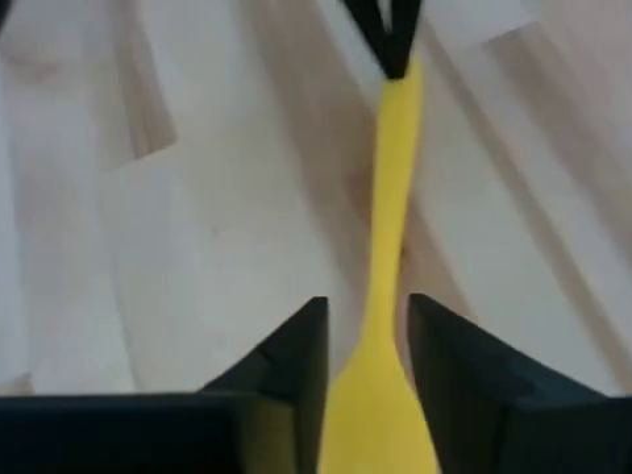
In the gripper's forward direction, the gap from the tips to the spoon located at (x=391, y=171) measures 8.2 cm.
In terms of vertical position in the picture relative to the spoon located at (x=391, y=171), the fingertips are further down.
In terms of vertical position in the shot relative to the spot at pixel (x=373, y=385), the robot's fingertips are further up.
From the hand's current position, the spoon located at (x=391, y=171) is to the right.
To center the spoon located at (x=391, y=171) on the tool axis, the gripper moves 1.4 cm to the right and 2.1 cm up.
